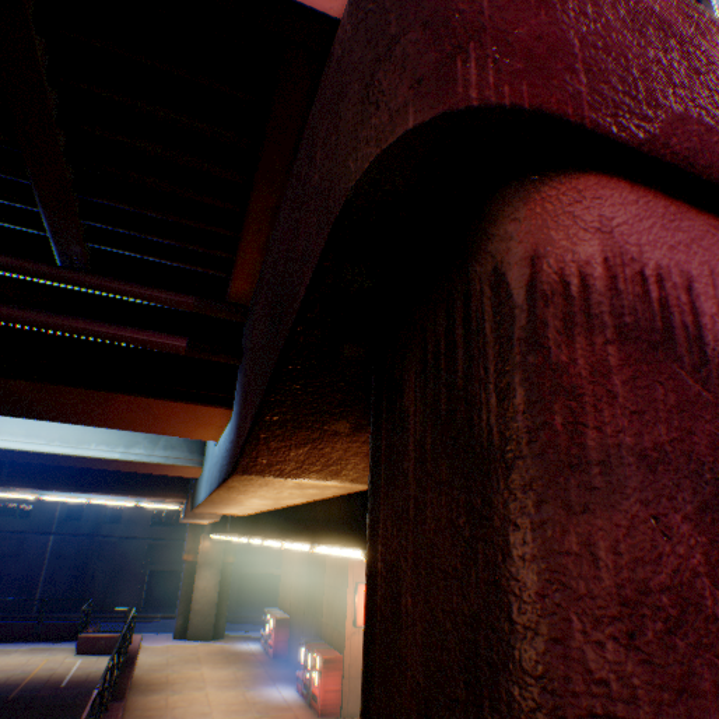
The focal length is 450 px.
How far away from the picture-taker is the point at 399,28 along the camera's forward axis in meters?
1.98

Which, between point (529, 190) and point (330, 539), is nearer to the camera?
point (529, 190)

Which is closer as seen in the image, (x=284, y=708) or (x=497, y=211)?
(x=497, y=211)

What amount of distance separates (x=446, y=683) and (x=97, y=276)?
16.1 feet

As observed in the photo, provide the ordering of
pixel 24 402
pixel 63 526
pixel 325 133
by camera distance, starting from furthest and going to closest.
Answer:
pixel 63 526, pixel 24 402, pixel 325 133

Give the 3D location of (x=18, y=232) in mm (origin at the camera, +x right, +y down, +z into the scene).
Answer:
(-3742, -1363, 4898)

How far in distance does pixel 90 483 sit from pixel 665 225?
70.4ft

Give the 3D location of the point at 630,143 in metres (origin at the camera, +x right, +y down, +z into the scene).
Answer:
(1.06, -0.84, 1.88)

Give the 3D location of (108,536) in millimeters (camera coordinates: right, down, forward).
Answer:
(-21388, 15138, 36143)

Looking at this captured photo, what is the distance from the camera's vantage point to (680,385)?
163cm

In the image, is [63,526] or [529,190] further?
[63,526]

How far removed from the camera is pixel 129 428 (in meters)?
6.37

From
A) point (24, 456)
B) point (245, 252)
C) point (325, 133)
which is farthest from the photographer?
point (24, 456)

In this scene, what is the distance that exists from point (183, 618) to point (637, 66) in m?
31.9

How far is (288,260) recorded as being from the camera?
304 centimetres

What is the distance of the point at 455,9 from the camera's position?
1.90 metres

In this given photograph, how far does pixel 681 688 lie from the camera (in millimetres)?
1216

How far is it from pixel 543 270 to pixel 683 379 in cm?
63

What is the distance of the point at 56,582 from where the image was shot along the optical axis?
3349 cm

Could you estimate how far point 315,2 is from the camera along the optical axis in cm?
275

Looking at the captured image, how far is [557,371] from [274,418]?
89.7 inches

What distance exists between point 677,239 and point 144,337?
14.9ft

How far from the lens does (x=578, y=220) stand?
1800mm
